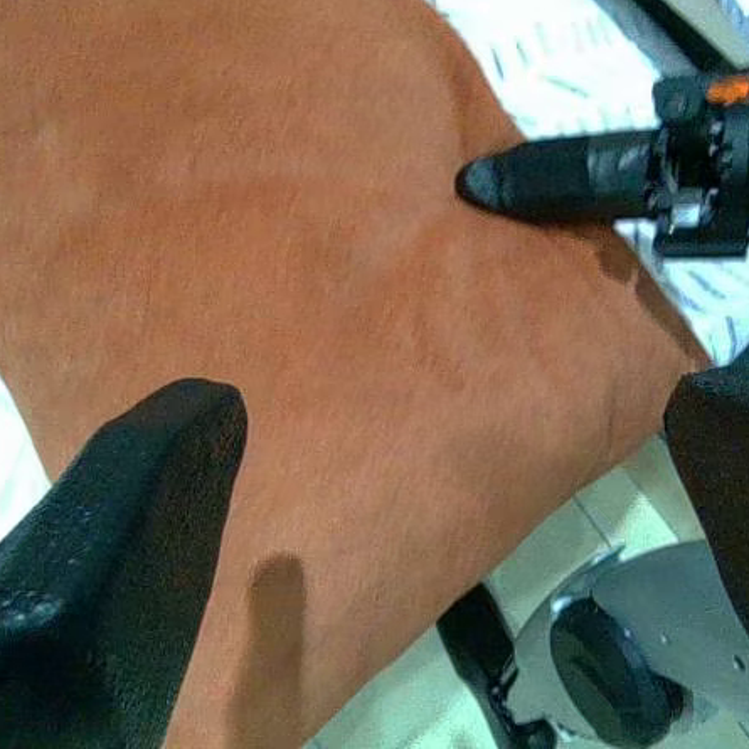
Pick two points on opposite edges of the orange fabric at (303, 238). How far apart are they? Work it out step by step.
Actual size ≈ 22.9 cm
Edges: (7, 380), (517, 137)
Size in the image = √((517 − 7)² + (380 − 137)²) = 565 px
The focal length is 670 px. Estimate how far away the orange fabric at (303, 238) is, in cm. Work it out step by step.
Depth = focal length × actual size ÷ size in the image = 670 × 22.9 ÷ 565 = 27.2 cm
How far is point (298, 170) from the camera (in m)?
0.266
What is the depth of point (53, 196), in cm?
25.5
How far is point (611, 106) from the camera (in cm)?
38.2
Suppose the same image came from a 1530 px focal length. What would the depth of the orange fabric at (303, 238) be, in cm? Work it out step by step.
Depth = focal length × actual size ÷ size in the image = 1530 × 22.9 ÷ 565 = 62.0 cm
